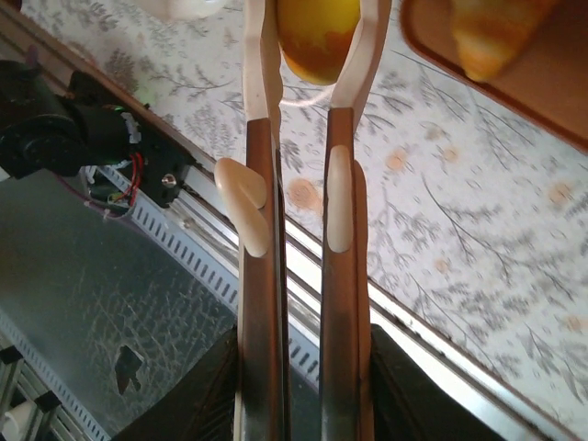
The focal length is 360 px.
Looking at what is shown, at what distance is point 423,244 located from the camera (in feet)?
0.964

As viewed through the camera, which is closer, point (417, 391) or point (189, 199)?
point (417, 391)

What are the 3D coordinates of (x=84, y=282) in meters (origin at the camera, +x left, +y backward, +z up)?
(0.296, -0.496, -0.082)

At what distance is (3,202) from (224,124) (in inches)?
17.44

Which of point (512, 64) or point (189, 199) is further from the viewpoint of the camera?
point (189, 199)

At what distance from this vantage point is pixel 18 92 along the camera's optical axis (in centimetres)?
28.7

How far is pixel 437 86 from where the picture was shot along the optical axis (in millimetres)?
268

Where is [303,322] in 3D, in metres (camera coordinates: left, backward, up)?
(-0.008, -0.352, -0.097)

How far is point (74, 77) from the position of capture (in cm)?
42.1

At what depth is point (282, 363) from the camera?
7.8cm

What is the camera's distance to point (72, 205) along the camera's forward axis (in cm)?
48.3

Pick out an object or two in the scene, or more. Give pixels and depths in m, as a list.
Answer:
- metal rail (303, 248): 0.342 m

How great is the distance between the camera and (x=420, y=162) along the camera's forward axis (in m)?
0.283

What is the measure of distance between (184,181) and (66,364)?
39.3 centimetres

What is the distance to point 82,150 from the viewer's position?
0.333 m

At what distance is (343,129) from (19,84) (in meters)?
0.325

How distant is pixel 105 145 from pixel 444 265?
342 millimetres

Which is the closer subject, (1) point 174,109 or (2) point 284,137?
(2) point 284,137
